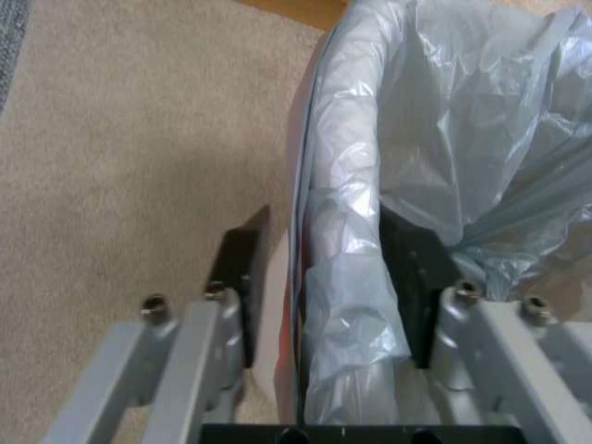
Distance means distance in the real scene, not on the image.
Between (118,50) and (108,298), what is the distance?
0.676 ft

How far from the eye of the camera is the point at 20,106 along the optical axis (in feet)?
0.95

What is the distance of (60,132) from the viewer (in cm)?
29.6

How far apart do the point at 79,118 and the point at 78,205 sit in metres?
0.07

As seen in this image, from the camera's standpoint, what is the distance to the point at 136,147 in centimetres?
31.7

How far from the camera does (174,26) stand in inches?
14.28

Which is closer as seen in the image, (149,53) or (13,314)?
(13,314)

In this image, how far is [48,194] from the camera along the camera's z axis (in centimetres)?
28.1

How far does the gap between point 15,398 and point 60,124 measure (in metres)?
0.19

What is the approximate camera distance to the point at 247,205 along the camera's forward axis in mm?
349

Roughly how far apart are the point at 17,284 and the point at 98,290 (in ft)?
0.20

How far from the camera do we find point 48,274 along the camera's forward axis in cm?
26.7

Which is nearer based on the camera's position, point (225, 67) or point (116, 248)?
point (116, 248)

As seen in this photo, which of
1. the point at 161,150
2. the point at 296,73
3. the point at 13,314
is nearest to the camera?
the point at 13,314

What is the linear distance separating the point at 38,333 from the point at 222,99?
0.25 m

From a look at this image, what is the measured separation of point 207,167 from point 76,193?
127mm

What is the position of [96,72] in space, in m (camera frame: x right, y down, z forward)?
(-0.214, -0.119, 0.320)

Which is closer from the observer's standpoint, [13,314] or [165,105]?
[13,314]

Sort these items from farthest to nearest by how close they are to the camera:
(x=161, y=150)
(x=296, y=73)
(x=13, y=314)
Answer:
(x=296, y=73)
(x=161, y=150)
(x=13, y=314)

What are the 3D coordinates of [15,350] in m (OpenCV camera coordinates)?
(-0.232, 0.080, 0.247)

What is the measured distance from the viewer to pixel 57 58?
0.31m

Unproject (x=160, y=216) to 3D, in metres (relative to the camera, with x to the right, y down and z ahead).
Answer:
(-0.141, -0.003, 0.311)

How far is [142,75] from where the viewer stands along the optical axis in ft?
1.11
